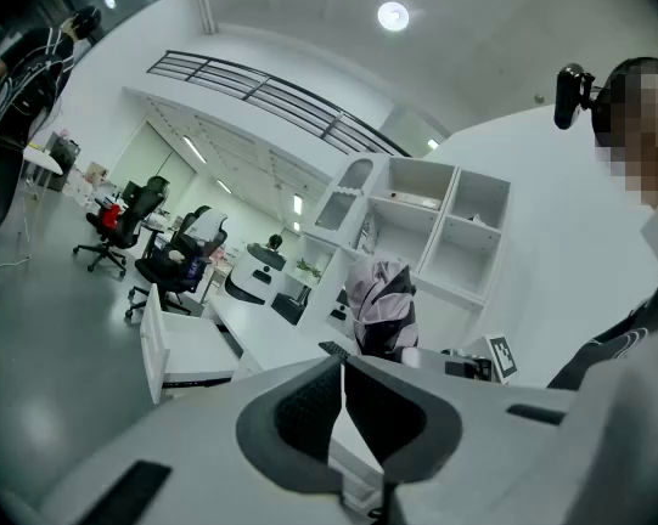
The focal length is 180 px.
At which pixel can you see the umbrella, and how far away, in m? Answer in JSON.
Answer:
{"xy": [382, 306], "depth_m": 0.196}

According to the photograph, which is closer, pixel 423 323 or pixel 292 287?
pixel 423 323

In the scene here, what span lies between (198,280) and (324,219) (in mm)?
1297

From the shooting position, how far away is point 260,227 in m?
5.743

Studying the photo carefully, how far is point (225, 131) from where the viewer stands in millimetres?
2844

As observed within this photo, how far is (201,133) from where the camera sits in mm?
3178

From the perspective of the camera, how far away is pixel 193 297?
2.166m

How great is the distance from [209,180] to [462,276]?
722.7 centimetres

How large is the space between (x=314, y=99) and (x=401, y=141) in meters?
1.924

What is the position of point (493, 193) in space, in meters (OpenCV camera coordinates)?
(0.832, -0.359, 0.712)

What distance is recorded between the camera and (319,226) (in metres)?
1.014

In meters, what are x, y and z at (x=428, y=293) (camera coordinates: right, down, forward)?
(0.490, 0.152, 0.825)

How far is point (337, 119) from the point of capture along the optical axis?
100.56 inches

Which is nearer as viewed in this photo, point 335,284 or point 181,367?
point 181,367

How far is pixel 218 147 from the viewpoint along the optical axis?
11.850ft

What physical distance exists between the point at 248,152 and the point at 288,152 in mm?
1565

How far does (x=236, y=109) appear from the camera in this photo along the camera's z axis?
2.155 meters

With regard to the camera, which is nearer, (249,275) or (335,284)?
(335,284)
